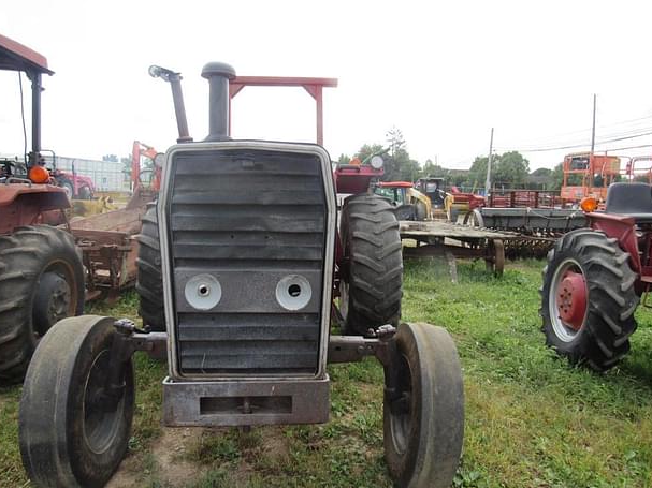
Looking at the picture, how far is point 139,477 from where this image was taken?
8.13ft

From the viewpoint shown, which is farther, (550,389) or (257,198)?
(550,389)

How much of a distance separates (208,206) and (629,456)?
2.80 meters

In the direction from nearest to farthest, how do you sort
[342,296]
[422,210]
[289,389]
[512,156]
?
1. [289,389]
2. [342,296]
3. [422,210]
4. [512,156]

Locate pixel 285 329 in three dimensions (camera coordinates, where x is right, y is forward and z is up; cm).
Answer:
(-20, 232, -42)

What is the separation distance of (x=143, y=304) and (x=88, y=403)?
892mm

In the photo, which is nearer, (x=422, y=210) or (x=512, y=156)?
(x=422, y=210)

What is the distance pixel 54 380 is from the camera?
82.8 inches

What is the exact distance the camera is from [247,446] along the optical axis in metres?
2.75

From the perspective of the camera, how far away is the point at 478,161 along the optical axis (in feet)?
208

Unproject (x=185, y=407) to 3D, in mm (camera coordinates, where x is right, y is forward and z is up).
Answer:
(-624, 2125, -725)

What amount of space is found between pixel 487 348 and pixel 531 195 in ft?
31.3

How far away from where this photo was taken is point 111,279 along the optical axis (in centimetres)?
518

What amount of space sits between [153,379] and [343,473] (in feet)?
5.59

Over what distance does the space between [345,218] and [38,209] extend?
8.65 feet

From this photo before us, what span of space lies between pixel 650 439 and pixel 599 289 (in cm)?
112

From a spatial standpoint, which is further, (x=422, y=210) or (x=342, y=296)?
(x=422, y=210)

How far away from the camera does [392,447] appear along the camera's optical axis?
245 cm

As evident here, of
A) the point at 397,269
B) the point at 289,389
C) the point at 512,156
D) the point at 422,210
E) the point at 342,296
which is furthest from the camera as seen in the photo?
the point at 512,156

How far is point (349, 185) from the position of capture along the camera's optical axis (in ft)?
13.2

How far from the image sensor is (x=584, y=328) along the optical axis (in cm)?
376

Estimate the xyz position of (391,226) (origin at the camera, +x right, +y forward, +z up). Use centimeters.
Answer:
(47, 344, 12)

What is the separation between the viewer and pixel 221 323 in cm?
229
